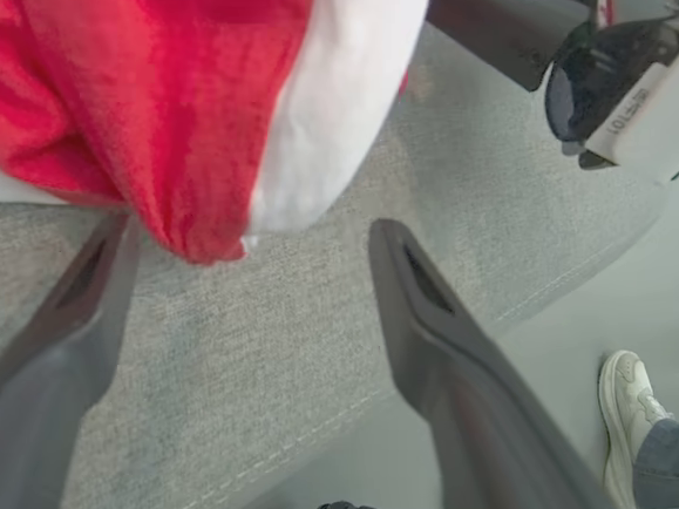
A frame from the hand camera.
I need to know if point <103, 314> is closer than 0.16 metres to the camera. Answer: Yep
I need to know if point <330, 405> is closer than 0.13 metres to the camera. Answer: Nope
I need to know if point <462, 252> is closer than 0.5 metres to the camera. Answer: Yep
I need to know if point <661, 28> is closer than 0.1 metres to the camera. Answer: Nope
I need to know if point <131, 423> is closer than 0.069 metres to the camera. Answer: Nope
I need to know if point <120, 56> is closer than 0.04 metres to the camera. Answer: Nope
